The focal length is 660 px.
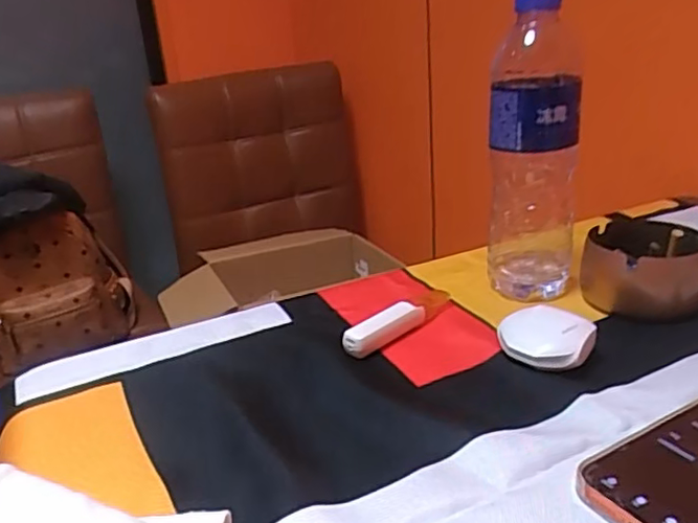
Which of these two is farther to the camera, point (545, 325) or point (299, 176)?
point (299, 176)

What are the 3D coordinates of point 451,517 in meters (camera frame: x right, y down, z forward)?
(0.049, 0.123, 0.320)

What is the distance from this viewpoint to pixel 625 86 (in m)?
0.80

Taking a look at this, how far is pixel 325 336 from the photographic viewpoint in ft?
1.61

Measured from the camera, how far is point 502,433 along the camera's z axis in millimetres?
370

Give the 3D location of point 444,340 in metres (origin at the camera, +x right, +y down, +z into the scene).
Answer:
(0.068, 0.057, 0.479)

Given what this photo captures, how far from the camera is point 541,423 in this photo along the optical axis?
15.01 inches

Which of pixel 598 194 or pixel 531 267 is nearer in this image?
pixel 531 267

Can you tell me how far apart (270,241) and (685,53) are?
2.395ft

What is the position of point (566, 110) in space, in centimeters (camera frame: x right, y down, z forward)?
(15.3, -10.7, 47.3)

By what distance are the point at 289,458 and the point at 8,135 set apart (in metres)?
1.13

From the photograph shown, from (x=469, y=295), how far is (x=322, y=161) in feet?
2.84

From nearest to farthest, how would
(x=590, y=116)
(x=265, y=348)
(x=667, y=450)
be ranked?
(x=667, y=450), (x=265, y=348), (x=590, y=116)

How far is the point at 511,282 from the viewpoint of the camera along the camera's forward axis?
544mm

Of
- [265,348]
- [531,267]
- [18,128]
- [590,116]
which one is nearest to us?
[265,348]

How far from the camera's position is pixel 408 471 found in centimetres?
35.0

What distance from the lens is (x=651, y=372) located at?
0.42m

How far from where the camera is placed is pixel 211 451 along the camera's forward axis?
1.215 ft

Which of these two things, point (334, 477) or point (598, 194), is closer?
point (334, 477)

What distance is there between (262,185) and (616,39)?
31.26 inches

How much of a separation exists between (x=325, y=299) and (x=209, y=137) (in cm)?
85.8

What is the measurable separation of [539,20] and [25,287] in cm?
88.4

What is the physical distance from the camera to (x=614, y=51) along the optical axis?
2.486ft
